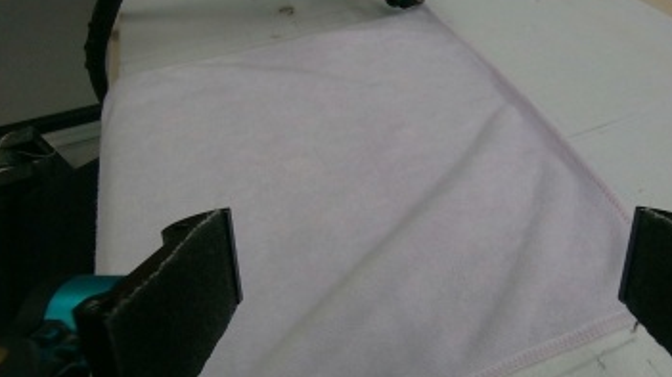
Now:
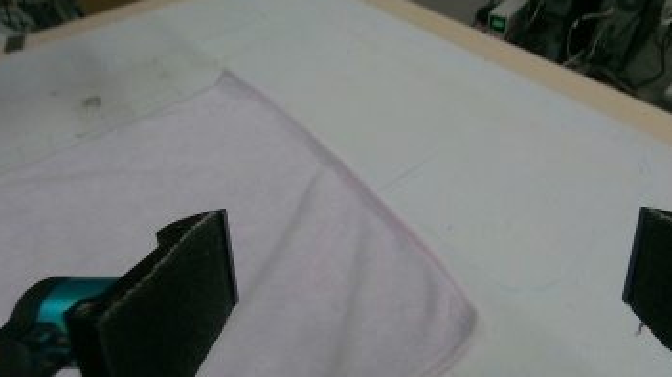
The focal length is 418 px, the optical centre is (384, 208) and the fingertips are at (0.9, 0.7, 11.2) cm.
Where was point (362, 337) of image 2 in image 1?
[540, 270]
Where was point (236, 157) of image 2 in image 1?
[418, 79]
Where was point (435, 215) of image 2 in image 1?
[626, 173]
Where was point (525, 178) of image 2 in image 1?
out of view
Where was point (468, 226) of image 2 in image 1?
[662, 193]
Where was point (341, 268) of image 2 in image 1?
[519, 201]
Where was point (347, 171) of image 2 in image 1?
[532, 110]
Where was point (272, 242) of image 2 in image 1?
[450, 161]
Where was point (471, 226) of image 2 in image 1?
[667, 194]
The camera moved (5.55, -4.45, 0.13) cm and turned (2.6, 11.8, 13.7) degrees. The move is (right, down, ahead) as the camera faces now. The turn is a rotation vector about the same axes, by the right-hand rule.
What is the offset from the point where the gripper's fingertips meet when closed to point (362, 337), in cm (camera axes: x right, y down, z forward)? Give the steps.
Match in image 1: (540, 270)
Lens distortion: small
Corrected for the turn = (540, 270) rotated by (-2.6, -11.8, -13.7) degrees = (461, 258)
Disparity in x = 461 - 362 = 99 px
Pixels from centre = 461 - 384 = 77 px
Depth = (focal length * move right - pixels from centre * move ahead) / disparity = (418 * 5.55 - 77 * 0.13) / 99 = (2319.9 - 10.01) / 99 = 2309.89 / 99 = 23.3 cm
Right of the camera = (x - centre x) * depth / focal length = (362 - 384) * 23.3 / 418 = -1.2 cm
Down from the camera = (y - centre y) * depth / focal length = (337 - 208) * 23.3 / 418 = 7.2 cm
Offset = (right, down, depth) - fingertips = (-1.2, 7.2, 23.3) - (0.9, 0.7, 11.2) = (-2.1, 6.5, 12.1) cm
Between the fingers? no
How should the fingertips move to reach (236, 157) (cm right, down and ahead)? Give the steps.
Match in image 1: (418, 79)
Lens distortion: small
Corrected for the turn = (418, 79) rotated by (-2.6, -11.8, -13.7) degrees = (303, 104)
Disparity in x = 303 - 236 = 67 px
Pixels from centre = 303 - 384 = -81 px
Depth = (focal length * move right - pixels from centre * move ahead) / disparity = (418 * 5.55 - (-81) * 0.13) / 67 = (2319.9 - (-10.53)) / 67 = 2330.43 / 67 = 34.8 cm
Right of the camera = (x - centre x) * depth / focal length = (236 - 384) * 34.8 / 418 = -12.3 cm
Down from the camera = (y - centre y) * depth / focal length = (157 - 208) * 34.8 / 418 = -4.2 cm
Offset = (right, down, depth) - fingertips = (-12.3, -4.2, 34.8) - (0.9, 0.7, 11.2) = (-13.2, -4.9, 23.6) cm
Between the fingers? no
